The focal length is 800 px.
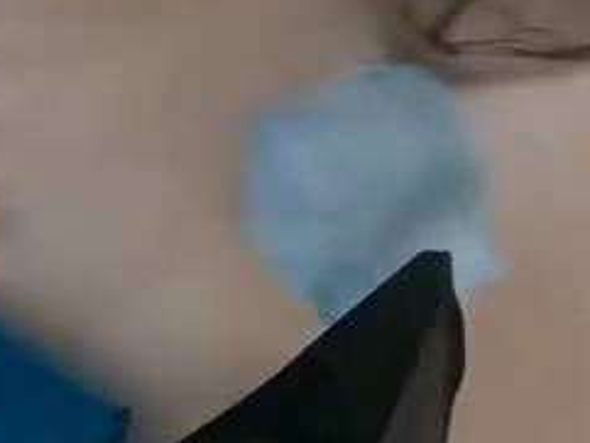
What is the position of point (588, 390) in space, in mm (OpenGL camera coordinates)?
(58, -34, -152)

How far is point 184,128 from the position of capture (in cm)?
15.0

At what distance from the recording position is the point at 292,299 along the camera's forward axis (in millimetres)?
152

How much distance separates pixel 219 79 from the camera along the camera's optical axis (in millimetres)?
149

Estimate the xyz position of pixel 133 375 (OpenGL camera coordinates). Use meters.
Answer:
(-0.027, -0.027, -0.153)

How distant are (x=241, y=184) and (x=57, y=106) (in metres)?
0.034

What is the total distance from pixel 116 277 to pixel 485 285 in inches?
2.64

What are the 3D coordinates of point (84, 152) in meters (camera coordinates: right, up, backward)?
(-0.036, 0.012, -0.151)

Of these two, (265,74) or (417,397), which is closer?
(417,397)

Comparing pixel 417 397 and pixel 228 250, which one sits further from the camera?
pixel 228 250

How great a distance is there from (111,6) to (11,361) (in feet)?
0.203

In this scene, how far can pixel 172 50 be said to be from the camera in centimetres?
14.9

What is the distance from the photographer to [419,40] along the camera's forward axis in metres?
0.148

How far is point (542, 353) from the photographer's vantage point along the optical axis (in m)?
0.152

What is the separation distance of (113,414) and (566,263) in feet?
0.277

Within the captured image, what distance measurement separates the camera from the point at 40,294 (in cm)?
15.3

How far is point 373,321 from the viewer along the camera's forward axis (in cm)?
8.2

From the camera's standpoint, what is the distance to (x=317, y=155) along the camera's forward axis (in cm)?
15.0

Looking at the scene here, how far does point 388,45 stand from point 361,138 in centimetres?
1.8

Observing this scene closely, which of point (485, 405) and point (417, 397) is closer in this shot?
point (417, 397)

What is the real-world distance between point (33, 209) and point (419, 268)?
3.18 inches
